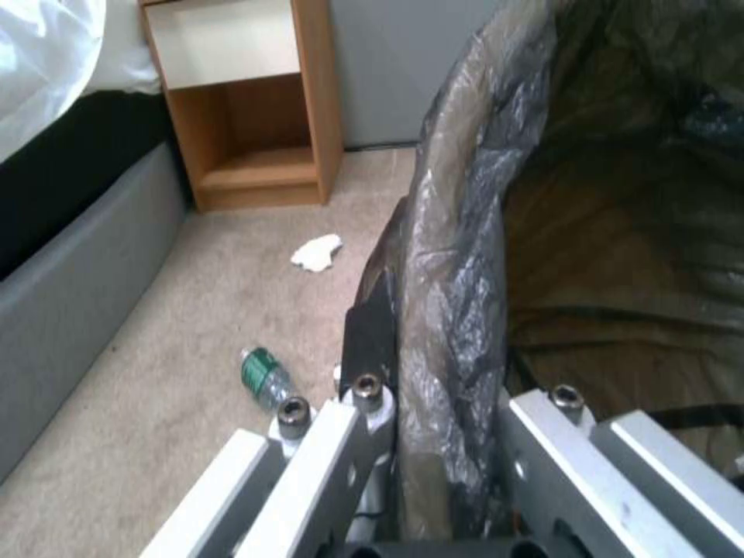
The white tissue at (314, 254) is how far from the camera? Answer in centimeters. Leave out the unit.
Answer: 90.8
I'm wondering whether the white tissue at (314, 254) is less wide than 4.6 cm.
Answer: nope
